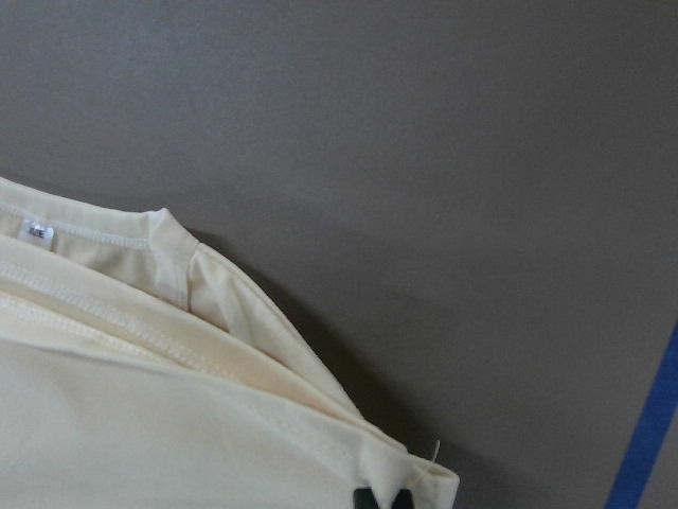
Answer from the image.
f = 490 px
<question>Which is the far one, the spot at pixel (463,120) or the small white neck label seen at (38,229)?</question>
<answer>The small white neck label seen at (38,229).</answer>
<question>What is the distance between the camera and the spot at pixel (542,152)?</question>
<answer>~7.4 inches.</answer>
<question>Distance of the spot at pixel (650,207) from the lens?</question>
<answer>~7.1 inches.</answer>
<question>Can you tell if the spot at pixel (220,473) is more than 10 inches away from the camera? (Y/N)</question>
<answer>N.</answer>
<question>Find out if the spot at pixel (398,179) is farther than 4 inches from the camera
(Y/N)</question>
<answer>Y.</answer>
